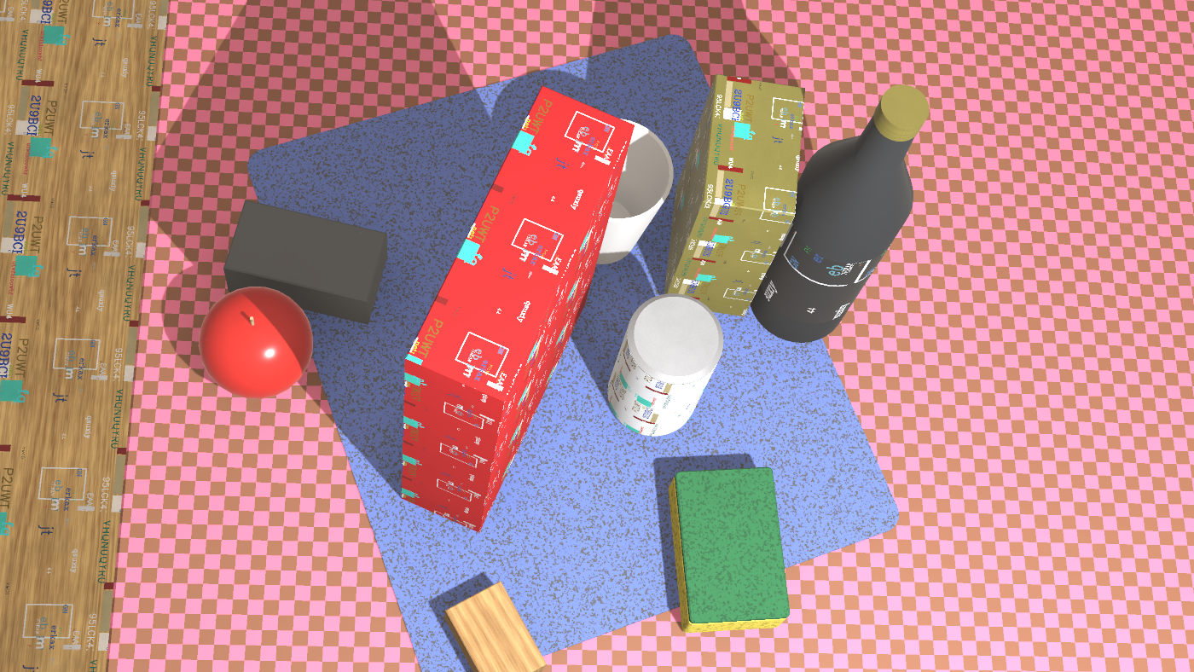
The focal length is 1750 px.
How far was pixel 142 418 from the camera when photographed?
4.095 feet

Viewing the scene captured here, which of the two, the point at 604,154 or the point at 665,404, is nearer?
the point at 604,154

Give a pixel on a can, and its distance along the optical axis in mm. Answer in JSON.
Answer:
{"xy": [664, 364], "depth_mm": 1174}

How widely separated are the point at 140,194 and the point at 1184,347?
4.595 ft

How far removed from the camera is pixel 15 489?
211.3 cm

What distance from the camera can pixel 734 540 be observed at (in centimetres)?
122.3

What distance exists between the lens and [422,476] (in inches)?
46.23

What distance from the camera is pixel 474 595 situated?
1200 millimetres

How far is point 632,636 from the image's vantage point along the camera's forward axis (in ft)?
4.036

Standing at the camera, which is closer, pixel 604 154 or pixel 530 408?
pixel 604 154

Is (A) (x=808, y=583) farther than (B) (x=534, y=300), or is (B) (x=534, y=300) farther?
(A) (x=808, y=583)

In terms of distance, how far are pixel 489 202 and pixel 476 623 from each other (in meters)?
0.324

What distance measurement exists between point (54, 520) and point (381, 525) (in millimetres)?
1005

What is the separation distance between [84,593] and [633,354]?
3.735 ft

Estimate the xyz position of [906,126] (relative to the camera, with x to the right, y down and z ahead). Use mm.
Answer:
(186, -126, 1054)

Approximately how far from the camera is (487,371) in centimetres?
98.3

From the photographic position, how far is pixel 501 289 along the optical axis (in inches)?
39.44

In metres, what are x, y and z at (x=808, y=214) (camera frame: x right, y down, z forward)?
(0.140, -0.081, 1.160)
